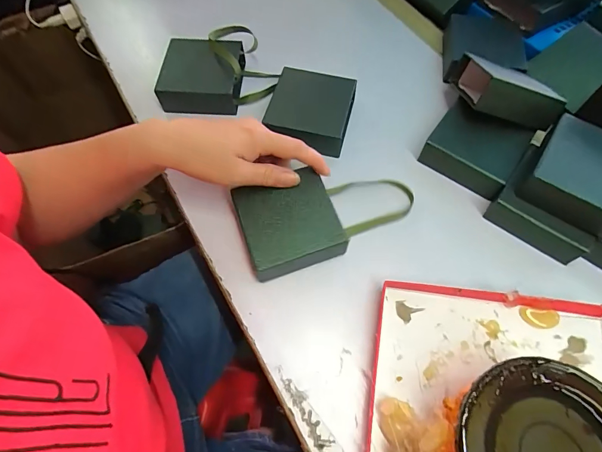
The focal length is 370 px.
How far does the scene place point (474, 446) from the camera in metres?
0.231

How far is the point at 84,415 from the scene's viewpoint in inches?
9.21

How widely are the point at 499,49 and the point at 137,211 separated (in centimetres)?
103.4

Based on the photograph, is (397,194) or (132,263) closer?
(397,194)

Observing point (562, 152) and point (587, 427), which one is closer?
point (587, 427)

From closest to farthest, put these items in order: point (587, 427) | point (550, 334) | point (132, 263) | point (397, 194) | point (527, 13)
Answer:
1. point (587, 427)
2. point (550, 334)
3. point (397, 194)
4. point (527, 13)
5. point (132, 263)

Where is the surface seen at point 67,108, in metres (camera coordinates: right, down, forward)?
(-0.576, -0.290, 0.922)

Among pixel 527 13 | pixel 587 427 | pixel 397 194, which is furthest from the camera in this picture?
pixel 527 13

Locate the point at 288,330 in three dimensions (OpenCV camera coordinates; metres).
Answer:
(-0.011, 0.096, 0.341)

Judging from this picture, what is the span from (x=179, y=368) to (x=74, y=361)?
23.2 cm

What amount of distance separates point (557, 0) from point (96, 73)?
3.113 feet

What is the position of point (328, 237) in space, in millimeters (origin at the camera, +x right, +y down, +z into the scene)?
(27, 10, 344)

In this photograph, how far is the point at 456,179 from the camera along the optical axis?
15.60 inches

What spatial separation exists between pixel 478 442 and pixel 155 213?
1072mm

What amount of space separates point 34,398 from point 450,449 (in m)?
0.255

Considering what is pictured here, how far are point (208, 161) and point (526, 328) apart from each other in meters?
0.316

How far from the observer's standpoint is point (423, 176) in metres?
0.418

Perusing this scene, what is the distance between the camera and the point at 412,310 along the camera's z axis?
0.336 metres

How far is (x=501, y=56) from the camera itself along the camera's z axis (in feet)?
1.618

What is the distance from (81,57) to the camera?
2.913 feet

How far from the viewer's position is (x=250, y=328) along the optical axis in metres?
0.343

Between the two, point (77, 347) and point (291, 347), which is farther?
point (291, 347)

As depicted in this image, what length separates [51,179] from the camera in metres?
0.365
